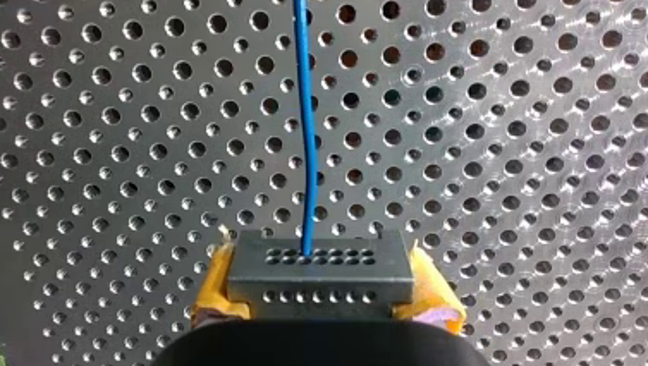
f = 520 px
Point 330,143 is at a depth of 0.26 metres.
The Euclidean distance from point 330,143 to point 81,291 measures 0.17 metres.
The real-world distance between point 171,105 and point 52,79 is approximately 0.06 metres.
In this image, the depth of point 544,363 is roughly 0.31 metres.
